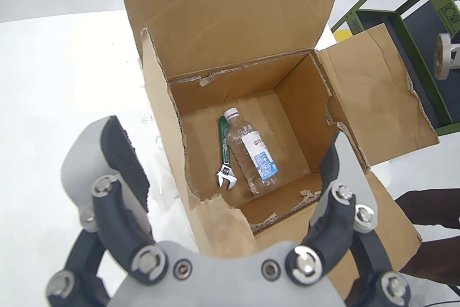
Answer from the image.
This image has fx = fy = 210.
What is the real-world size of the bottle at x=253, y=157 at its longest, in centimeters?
About 19.0 cm.
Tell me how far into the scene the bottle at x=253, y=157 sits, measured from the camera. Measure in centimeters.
The camera is 39.7 cm from the bottle at x=253, y=157.
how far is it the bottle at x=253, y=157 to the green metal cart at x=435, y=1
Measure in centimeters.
Best guess: 85.5 cm.
